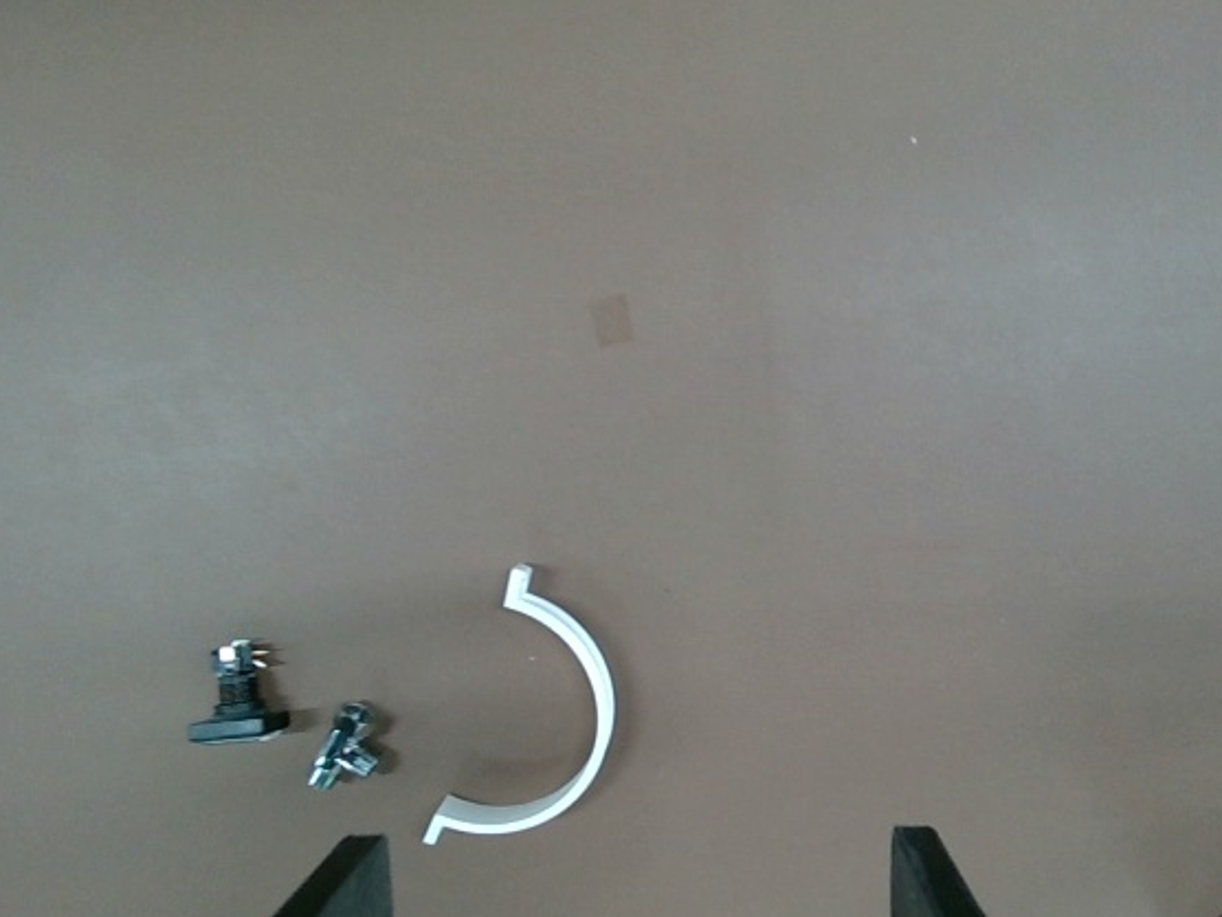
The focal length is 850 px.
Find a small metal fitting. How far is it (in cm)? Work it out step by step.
Location: (343, 750)
Opposite edges: (325, 739), (379, 763)
Apparent size = sqrt((379 - 325)^2 + (763 - 739)^2) = 59 px
Real size: about 3.9 cm
Distance = focal length * real size / apparent size = 850 * 3.9 / 59 = 56.2 cm
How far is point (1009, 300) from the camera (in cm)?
52.6
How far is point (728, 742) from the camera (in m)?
0.56
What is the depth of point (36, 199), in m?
0.54
